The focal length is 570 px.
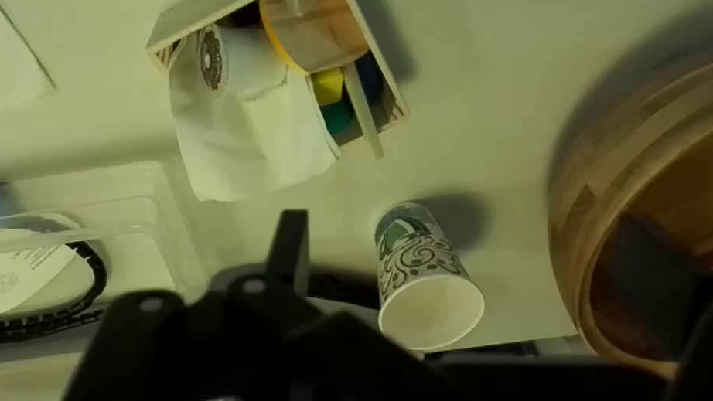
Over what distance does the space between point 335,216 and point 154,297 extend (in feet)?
1.41

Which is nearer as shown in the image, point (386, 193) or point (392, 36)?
point (392, 36)

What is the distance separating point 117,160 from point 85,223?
74 mm

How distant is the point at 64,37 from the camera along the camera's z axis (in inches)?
15.70

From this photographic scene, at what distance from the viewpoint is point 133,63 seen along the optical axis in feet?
1.37

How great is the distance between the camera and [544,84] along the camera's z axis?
0.48 meters

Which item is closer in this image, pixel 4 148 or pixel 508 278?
pixel 4 148

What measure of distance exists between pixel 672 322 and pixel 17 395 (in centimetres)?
58.0

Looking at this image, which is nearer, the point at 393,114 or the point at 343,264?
the point at 393,114

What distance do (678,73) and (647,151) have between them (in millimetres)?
76

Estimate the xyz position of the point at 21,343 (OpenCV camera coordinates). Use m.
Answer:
(-0.329, 0.140, 0.563)

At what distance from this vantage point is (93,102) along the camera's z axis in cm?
43.3

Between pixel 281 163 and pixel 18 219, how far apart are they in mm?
250

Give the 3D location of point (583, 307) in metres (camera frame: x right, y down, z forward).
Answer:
(0.176, 0.083, 0.445)

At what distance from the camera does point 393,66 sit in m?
0.45

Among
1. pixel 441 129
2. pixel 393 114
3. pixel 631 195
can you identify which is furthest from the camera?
pixel 441 129

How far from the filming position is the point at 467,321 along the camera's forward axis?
18.98 inches

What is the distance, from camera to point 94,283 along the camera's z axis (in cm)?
52.8

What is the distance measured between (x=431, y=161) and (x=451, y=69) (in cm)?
9.2

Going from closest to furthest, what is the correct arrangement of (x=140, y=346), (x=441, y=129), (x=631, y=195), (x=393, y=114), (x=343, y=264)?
(x=140, y=346) → (x=631, y=195) → (x=393, y=114) → (x=441, y=129) → (x=343, y=264)

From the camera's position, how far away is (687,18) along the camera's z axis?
454mm

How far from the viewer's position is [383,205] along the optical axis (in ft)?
1.77

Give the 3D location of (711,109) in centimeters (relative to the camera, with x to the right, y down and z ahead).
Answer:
(22.6, -5.9, 36.2)
